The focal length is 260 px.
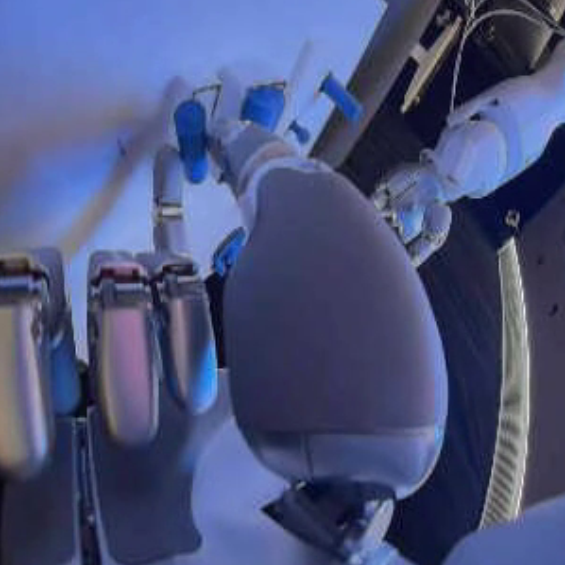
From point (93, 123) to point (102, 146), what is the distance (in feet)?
0.042

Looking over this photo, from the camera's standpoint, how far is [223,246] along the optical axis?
339 millimetres

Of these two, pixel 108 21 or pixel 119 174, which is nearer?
pixel 108 21

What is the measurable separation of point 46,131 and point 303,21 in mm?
165

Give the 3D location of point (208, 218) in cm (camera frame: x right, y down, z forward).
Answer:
(-7.3, -5.1, 24.3)

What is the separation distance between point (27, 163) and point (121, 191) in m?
0.060

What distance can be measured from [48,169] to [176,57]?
7.3 cm

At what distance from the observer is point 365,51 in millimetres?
267

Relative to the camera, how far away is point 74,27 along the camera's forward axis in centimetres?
4.6

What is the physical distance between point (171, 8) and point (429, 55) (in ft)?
5.727

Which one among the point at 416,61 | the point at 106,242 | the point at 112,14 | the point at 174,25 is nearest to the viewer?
the point at 112,14

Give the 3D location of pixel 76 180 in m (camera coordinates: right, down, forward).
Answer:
(-0.098, -0.037, 0.090)

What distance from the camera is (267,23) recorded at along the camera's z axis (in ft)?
0.378

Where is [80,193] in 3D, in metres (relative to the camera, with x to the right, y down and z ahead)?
(-0.101, -0.033, 0.097)

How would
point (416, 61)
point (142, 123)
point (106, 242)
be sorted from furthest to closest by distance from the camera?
point (416, 61)
point (106, 242)
point (142, 123)

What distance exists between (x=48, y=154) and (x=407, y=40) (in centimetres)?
61.9

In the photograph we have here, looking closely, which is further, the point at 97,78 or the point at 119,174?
the point at 119,174

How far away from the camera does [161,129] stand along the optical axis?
0.114 m

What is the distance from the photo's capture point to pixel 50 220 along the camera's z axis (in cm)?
8.9

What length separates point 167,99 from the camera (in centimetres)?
10.3

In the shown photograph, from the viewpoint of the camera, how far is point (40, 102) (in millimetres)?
53

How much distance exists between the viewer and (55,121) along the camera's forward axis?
0.207 feet

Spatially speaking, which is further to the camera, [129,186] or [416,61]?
[416,61]
